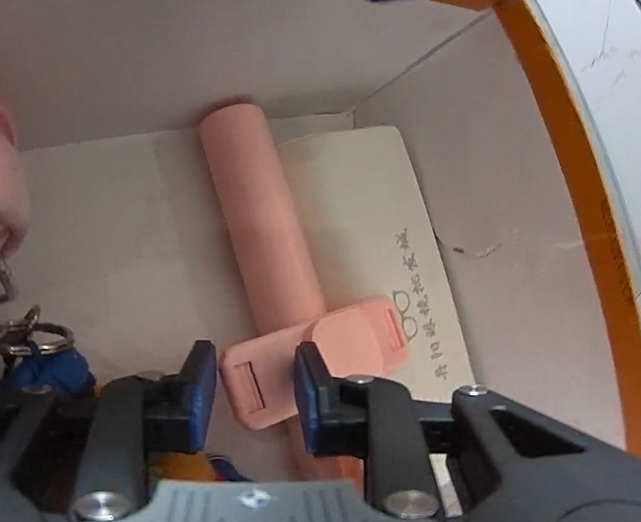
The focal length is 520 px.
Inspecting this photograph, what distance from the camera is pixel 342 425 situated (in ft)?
0.304

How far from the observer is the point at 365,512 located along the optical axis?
0.189ft

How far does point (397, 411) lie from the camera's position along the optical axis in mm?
88

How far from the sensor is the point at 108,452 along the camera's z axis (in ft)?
0.220

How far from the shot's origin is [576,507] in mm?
56

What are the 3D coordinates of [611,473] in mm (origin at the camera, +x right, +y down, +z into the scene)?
(42, 30, 61)

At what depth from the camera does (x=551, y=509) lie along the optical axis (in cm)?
5.6

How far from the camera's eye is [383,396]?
94 mm

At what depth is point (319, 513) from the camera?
58 mm

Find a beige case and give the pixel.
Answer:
[399,248]

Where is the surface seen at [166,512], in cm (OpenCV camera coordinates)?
(-1.8, 3.0, 5.5)

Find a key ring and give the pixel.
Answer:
(22, 339)
